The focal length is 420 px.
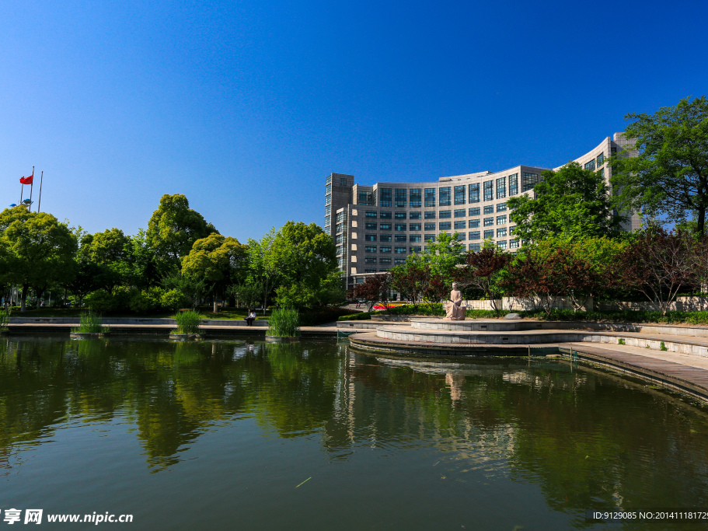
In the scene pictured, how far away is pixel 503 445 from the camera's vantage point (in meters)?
6.58

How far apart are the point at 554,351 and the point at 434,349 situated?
17.2 feet

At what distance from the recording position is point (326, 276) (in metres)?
42.2

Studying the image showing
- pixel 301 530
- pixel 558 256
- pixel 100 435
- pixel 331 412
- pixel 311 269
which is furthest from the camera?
pixel 311 269

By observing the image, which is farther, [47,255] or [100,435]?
[47,255]

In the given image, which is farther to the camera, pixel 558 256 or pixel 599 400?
pixel 558 256

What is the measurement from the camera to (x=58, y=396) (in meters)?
9.97

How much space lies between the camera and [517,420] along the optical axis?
795cm

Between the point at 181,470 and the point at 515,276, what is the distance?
2654cm

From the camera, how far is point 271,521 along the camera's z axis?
4.41m

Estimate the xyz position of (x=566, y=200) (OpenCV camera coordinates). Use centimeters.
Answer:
(2037, -623, 3967)

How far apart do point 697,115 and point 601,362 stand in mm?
29322

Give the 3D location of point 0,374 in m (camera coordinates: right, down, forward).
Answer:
(-10.43, 3.22, 12.77)

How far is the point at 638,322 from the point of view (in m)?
24.3

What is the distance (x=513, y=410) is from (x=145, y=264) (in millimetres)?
49619

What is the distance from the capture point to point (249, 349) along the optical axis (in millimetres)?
20161

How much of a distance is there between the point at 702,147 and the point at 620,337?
22.0 m

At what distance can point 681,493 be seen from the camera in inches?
191

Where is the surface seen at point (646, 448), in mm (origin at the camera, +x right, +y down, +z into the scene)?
(4503, 2808, 6335)

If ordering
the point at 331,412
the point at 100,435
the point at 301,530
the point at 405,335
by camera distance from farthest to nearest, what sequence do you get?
the point at 405,335 > the point at 331,412 > the point at 100,435 > the point at 301,530

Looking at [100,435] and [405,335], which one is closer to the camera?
[100,435]

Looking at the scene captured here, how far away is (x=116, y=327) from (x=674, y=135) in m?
42.3

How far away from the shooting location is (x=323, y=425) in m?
7.77
